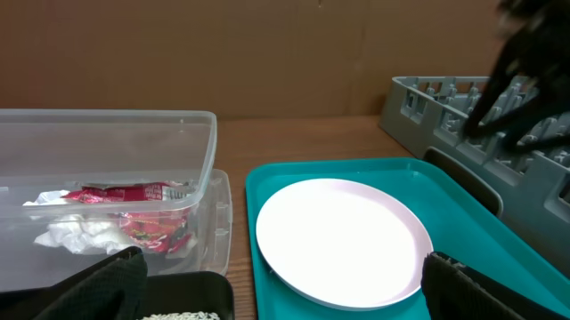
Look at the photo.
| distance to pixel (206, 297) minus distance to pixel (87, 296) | 16.8 centimeters |
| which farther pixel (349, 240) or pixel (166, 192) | Pixel (349, 240) |
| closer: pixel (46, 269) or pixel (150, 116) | Pixel (46, 269) |
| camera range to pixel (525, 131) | 23.6 centimeters |
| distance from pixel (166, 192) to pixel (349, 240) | 19.8 centimeters |
